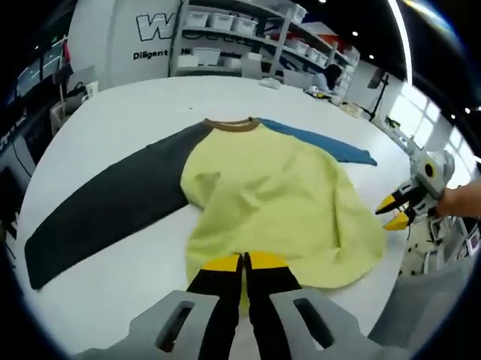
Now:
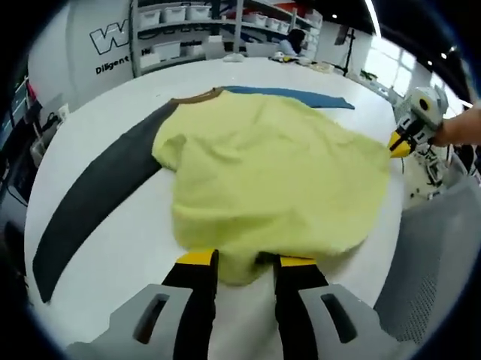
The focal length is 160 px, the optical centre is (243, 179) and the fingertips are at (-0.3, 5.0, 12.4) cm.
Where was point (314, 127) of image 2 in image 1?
[335, 187]
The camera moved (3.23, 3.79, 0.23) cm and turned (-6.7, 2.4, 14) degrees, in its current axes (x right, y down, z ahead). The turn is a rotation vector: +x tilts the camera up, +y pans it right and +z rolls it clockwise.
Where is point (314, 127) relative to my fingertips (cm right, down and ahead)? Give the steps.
Match in image 1: (335, 187)
Lens distortion: too large to triangulate
Estimated depth ≈ 24.6 cm
Right of the camera ≈ 12.3 cm
Down from the camera ≈ -8.9 cm
Offset = (right, down, depth) - fingertips = (12.3, -8.9, 24.6) - (-0.3, 5.0, 12.4) = (12.6, -13.9, 12.2) cm
Would the fingertips close on that exact spot? no
